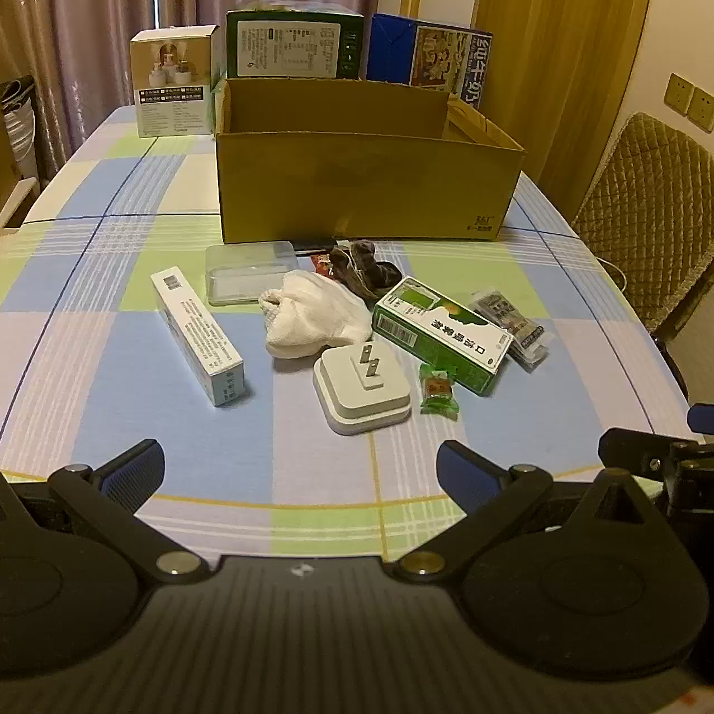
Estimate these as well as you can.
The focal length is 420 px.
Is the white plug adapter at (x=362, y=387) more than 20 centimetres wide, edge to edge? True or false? False.
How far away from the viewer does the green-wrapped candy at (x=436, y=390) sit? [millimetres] Around 307 millimetres.
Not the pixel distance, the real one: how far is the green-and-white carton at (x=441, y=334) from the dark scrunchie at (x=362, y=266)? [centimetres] Around 9 centimetres.
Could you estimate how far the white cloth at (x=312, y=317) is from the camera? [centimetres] Around 31 centimetres.
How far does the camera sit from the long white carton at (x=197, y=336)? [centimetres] Around 30 centimetres.
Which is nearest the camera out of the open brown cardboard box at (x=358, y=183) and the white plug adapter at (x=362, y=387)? The white plug adapter.
